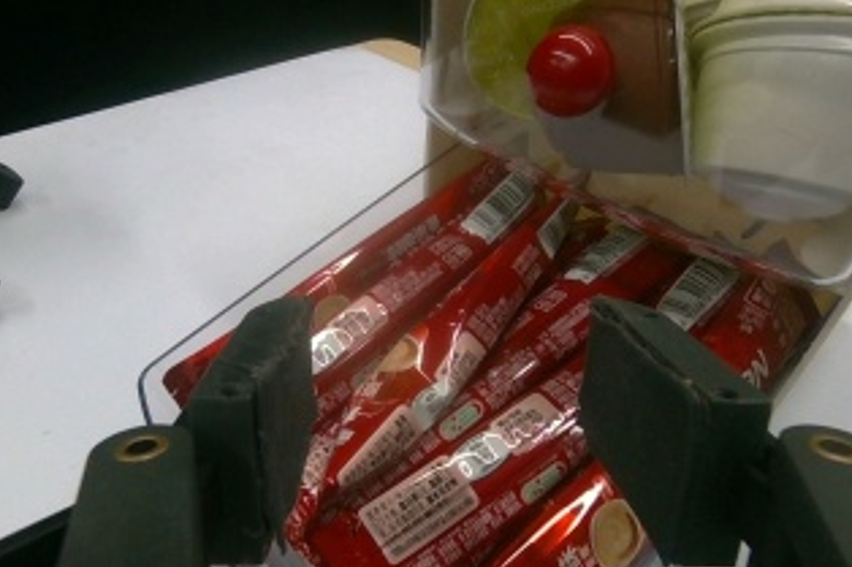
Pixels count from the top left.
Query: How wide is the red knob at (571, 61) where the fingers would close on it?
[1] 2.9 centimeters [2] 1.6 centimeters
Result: 2
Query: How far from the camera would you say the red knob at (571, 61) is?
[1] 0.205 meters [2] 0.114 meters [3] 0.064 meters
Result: 2
